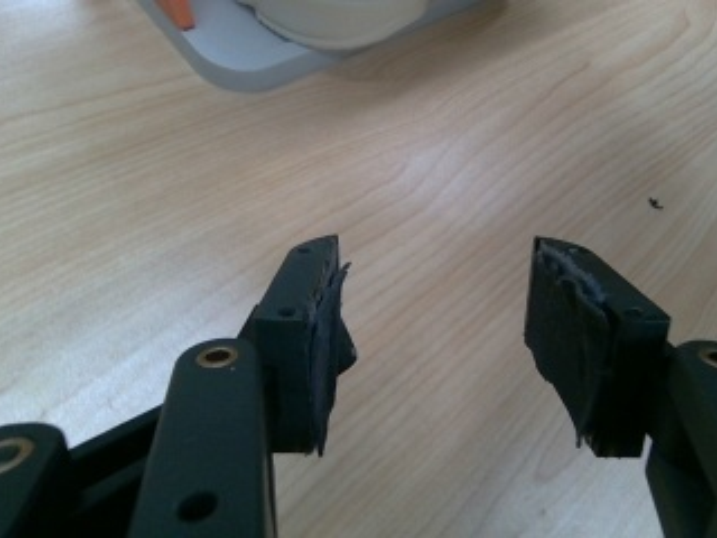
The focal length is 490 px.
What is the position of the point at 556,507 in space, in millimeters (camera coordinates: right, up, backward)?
(70, -85, -167)

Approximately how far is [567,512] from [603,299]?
0.127 m

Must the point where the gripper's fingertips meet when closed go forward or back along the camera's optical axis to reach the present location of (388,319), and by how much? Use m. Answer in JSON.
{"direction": "forward", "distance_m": 0.071}

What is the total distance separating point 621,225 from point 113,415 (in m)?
0.232

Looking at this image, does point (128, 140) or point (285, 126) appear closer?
point (128, 140)

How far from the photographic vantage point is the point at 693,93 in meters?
0.305

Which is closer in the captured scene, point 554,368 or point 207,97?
point 554,368

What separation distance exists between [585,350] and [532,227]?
14.9cm

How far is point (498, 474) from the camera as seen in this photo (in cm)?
16.8

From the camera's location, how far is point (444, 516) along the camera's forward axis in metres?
0.158

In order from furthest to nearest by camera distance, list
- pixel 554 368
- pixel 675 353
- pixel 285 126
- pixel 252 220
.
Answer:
1. pixel 285 126
2. pixel 252 220
3. pixel 554 368
4. pixel 675 353

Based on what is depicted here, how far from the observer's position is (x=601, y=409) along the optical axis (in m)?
0.077

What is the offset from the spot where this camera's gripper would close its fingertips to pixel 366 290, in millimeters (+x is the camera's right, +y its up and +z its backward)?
(-14, -2, -74)

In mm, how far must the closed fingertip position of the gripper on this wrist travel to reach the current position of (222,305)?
87

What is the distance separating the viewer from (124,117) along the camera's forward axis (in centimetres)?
19.3

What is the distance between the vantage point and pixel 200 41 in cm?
20.4

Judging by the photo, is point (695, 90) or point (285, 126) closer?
point (285, 126)

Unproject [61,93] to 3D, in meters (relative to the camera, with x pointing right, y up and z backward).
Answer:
(-0.113, 0.068, -0.191)

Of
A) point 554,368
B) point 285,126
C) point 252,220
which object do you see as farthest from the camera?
point 285,126

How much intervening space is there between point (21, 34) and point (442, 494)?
236mm

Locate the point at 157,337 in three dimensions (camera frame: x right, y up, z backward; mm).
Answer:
(-65, -22, -161)

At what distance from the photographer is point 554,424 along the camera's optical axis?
0.181 metres

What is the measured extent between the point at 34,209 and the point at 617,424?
0.602 feet

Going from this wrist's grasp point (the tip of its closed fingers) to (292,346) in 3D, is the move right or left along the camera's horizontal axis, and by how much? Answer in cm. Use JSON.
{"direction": "left", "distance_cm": 2.7}

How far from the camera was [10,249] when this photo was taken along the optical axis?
0.531 feet

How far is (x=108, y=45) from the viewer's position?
20.6 centimetres
